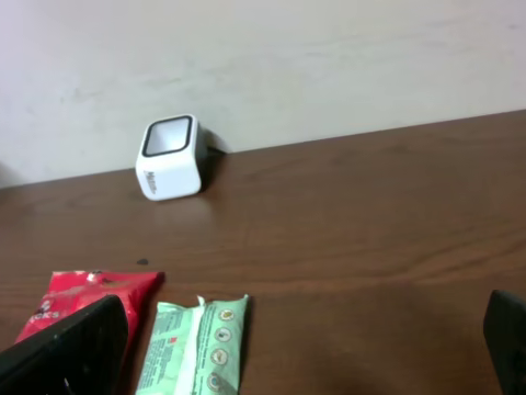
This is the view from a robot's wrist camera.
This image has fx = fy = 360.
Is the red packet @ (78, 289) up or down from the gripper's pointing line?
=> down
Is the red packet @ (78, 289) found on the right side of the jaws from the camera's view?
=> no
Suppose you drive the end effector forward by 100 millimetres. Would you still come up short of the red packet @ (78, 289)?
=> yes
